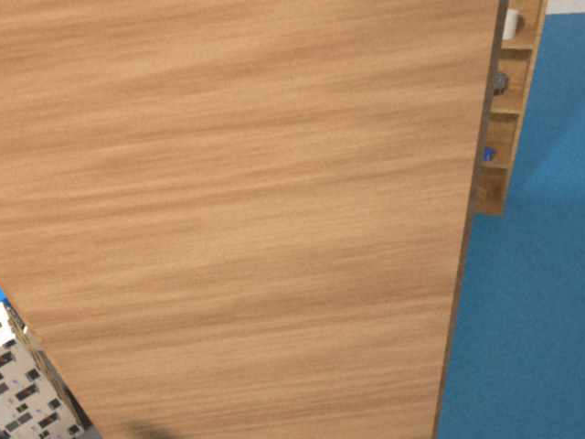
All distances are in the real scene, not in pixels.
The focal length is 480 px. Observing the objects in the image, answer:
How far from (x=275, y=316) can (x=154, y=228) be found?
11.5cm

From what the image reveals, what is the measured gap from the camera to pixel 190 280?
1.053 ft

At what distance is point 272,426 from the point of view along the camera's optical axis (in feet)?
1.459

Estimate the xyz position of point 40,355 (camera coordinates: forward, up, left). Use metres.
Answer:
(0.604, -0.174, 0.323)

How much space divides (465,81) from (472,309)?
5.567 ft

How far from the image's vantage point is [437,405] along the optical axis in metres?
0.454

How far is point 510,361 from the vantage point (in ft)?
5.305

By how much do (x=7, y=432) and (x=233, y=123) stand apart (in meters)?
0.504

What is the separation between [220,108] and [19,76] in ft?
0.320

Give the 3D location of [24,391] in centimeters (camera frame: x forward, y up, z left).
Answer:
(52.8, -19.3, 30.1)

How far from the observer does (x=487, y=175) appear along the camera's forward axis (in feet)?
7.539

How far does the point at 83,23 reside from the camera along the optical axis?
0.216 meters

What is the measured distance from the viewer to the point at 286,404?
0.424 meters

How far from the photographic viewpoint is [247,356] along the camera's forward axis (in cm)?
37.7

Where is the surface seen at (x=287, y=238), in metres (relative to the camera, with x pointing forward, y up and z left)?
(0.307, -0.012, 0.003)

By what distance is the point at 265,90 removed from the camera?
245 millimetres
